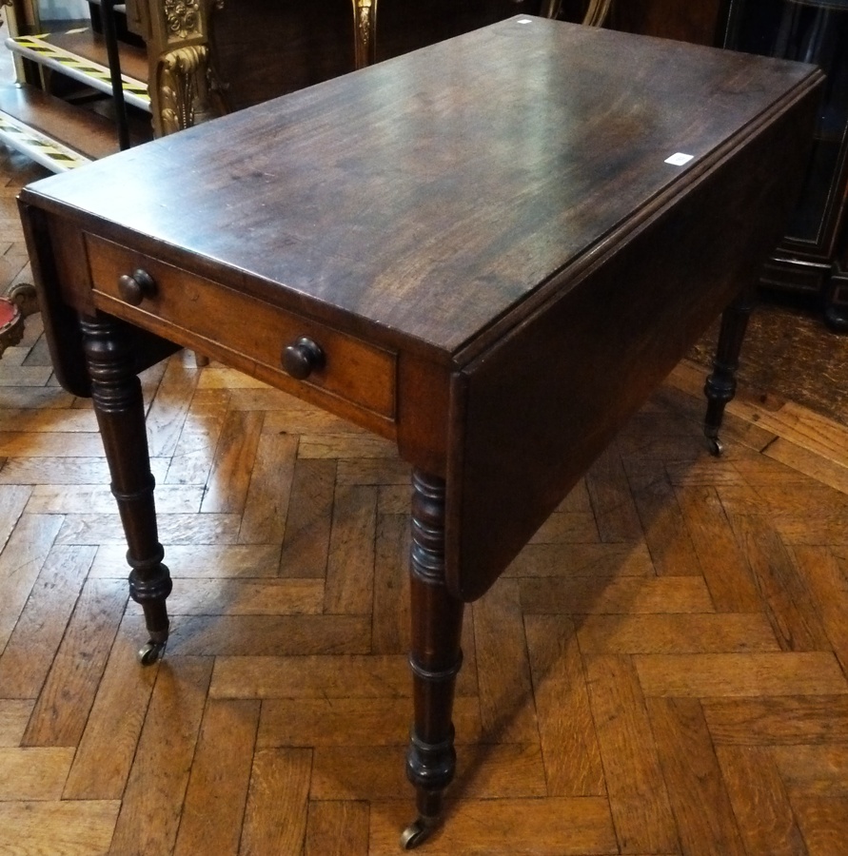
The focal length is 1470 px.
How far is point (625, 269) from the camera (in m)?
1.798
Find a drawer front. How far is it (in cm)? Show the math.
Location: (243, 326)
Opposite edges: (88, 263), (394, 389)
Size in the image = sqrt((394 - 88)^2 + (389 - 263)^2) = 331 px
Physical size: about 39.6 cm
Depth = focal length * physical size / size in the image = 1470 * 39.6 / 331 = 175.9 cm
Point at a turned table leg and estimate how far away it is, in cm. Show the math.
Location: (432, 658)
Opposite edges: (418, 844), (432, 476)
Size in the image = sqrt((432 - 418)^2 + (844 - 476)^2) = 368 px
Physical size: about 46.9 cm
Depth = focal length * physical size / size in the image = 1470 * 46.9 / 368 = 187.3 cm
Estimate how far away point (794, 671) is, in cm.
233.9
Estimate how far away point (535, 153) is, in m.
1.991
